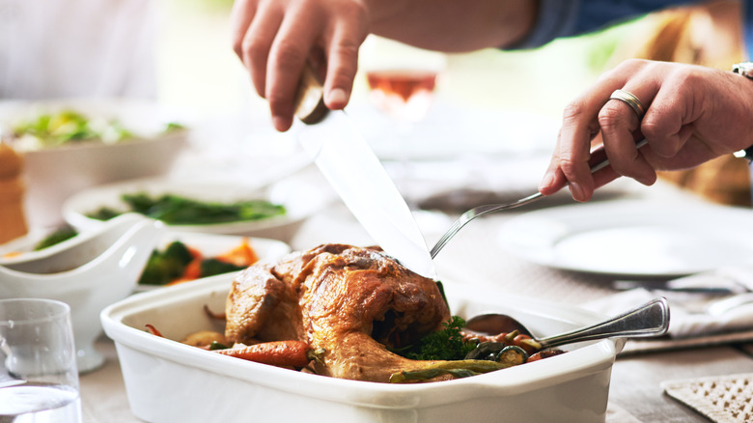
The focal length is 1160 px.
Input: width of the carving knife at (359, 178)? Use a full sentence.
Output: A grasp on the carving knife at (359, 178) requires a jaw opening of about 3.6 cm.
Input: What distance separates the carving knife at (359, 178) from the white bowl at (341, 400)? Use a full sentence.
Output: As the crow flies, the carving knife at (359, 178) to the white bowl at (341, 400) is 19.6 cm.
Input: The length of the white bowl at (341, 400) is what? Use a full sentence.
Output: Tip to tip, the white bowl at (341, 400) measures about 29.9 cm.
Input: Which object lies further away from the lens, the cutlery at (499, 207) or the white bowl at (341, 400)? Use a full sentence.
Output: Given the cutlery at (499, 207) and the white bowl at (341, 400), the farther one from the lens is the cutlery.
